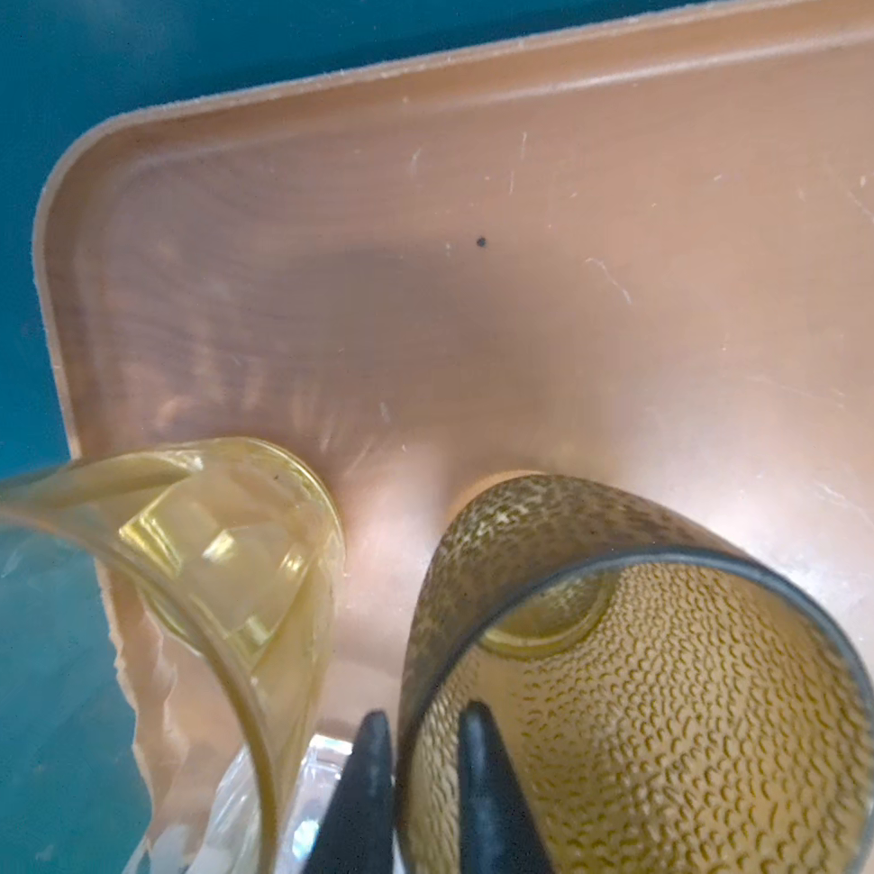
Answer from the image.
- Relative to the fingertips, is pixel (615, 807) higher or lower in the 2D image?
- lower
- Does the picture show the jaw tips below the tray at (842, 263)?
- yes
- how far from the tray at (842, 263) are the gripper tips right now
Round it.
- 6 inches
